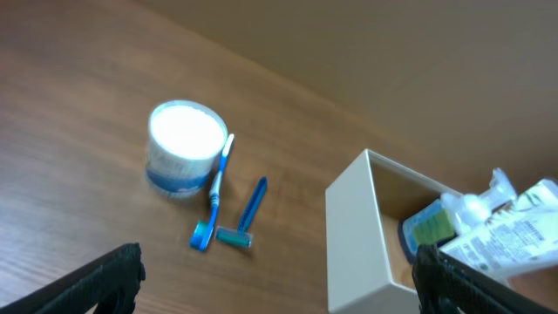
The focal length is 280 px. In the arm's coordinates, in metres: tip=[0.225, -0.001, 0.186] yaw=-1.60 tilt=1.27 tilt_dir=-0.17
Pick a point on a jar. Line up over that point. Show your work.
Jar: at (186, 146)
Spot straight below the gripper: below the image
Gap right in the image ≈ -0.042 m
Gap up in the image ≈ 0.167 m
Image right, in the arm's axes = (cos(yaw), sin(yaw)) = (cos(-1.60), sin(-1.60)) = (-0.029, -1.000)
Image up, in the arm's axes = (-sin(yaw), cos(yaw)) = (1.000, -0.029)
Move = gap right · image right + gap up · image up = -0.042 · (-0.029, -1.000) + 0.167 · (1.000, -0.029) = (0.168, 0.037) m
Goal = tip + move = (0.225, -0.001) + (0.168, 0.037) = (0.393, 0.036) m
Length of the move = √(0.168² + 0.037²) = 0.172 m
Lined up before the move (within 0.02 m)? 0.172 ≥ 0.02, so no
